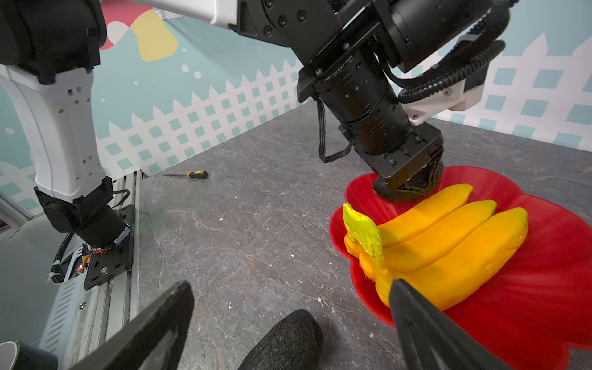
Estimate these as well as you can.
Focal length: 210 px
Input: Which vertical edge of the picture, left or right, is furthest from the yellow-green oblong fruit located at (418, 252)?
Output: left
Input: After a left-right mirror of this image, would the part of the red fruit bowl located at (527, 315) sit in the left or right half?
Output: left
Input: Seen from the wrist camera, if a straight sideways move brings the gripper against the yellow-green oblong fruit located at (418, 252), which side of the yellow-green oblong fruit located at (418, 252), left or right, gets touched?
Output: left
